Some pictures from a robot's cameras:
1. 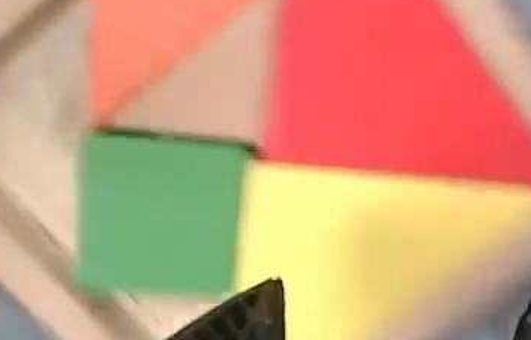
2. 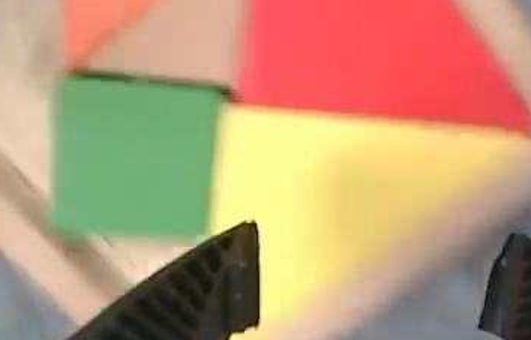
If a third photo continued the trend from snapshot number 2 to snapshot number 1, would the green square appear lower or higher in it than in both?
lower
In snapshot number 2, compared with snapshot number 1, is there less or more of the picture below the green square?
more
